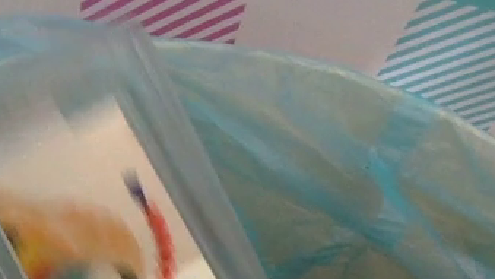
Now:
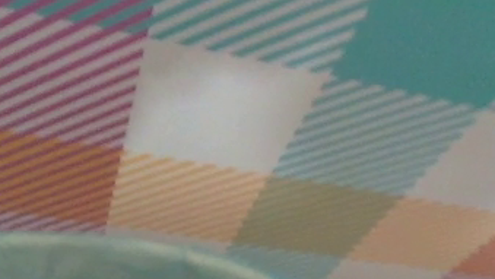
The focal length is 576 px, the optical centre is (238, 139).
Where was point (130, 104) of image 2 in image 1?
[238, 24]
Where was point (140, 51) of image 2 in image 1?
out of view
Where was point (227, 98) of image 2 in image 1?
[327, 19]
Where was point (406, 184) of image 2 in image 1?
[489, 118]
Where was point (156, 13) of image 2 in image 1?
out of view
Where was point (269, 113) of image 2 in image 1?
[365, 35]
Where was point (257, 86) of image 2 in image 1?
[356, 6]
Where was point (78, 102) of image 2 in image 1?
[189, 23]
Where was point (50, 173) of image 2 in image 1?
hidden
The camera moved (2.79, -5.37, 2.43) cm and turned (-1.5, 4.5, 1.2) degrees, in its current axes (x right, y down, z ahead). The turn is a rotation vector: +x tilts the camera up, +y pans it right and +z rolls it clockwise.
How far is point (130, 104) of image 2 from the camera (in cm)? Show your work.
Match in image 1: (238, 24)
Lens distortion: small
Corrected for the turn = (238, 24) rotated by (1.5, -4.5, -1.2) degrees = (190, 8)
Parallax in y = 8 − 104 = -96 px
Pixels from centre = 8 − 139 = -131 px
Depth = (focal length × move down − pixels from centre × move ahead) / parallax = (576 × (-5.37) − (-131) × 2.43) / (-96) = (-3093.12 − (-318.33)) / (-96) = -2774.79 / (-96) = 28.9 cm
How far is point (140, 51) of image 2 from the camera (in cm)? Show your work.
Match in image 1: out of view, so can't triangulate
Depth ≈ 26.3 cm
